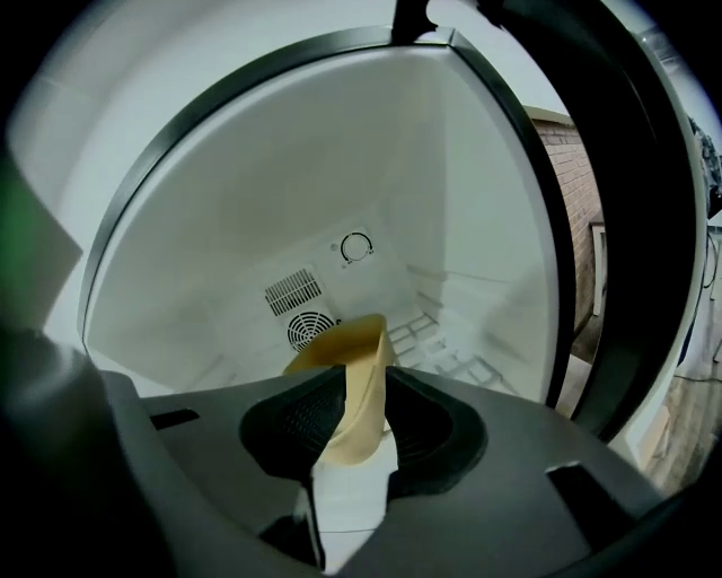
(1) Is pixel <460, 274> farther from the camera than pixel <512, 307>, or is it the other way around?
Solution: Pixel <460, 274>.
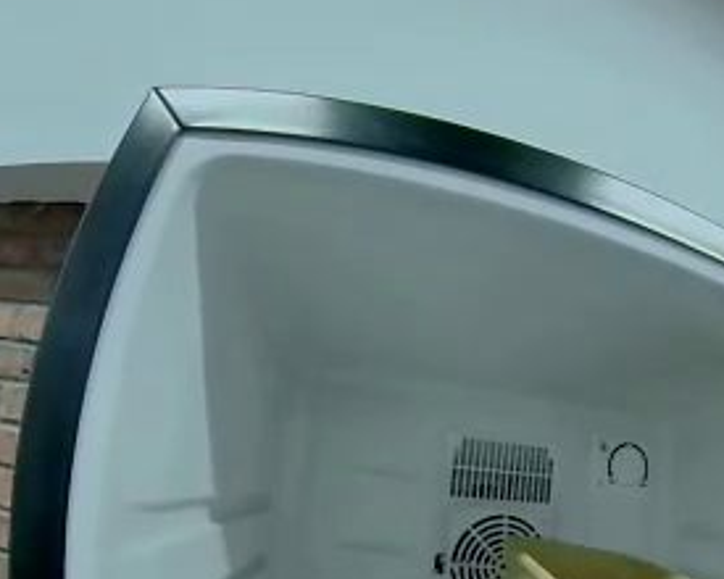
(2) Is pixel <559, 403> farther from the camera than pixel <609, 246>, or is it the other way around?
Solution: Pixel <559, 403>.
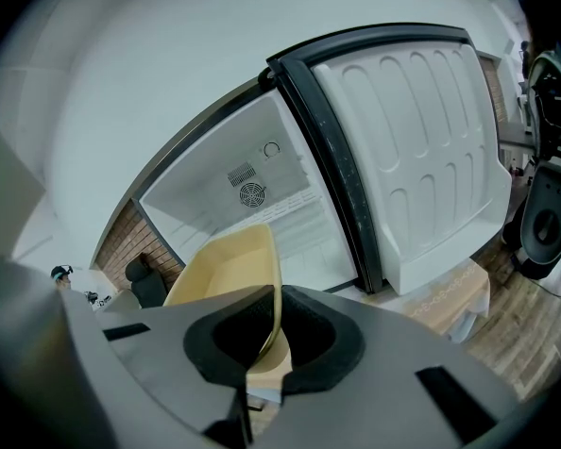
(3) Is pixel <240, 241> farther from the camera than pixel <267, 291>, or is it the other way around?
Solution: Pixel <240, 241>.
